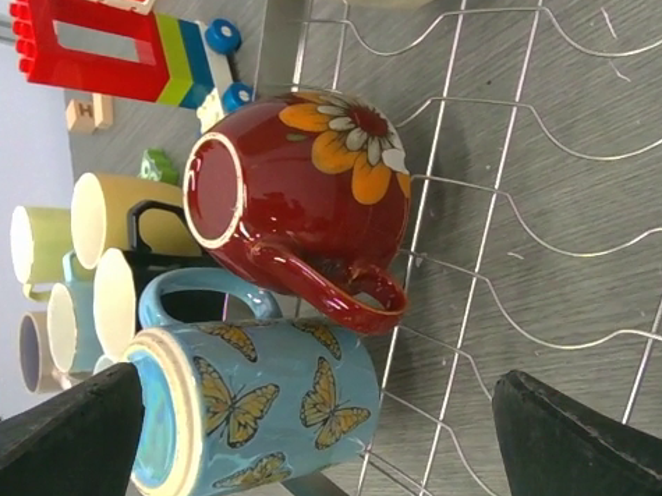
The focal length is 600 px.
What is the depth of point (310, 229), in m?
0.28
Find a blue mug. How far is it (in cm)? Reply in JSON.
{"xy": [259, 386], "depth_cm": 27.4}
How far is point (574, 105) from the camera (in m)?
0.28
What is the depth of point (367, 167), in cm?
28.5
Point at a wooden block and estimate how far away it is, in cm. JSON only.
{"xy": [78, 113], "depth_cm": 73.8}
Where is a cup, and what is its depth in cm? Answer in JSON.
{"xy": [108, 194], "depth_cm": 48.2}
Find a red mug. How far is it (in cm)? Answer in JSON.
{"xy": [297, 177], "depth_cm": 27.2}
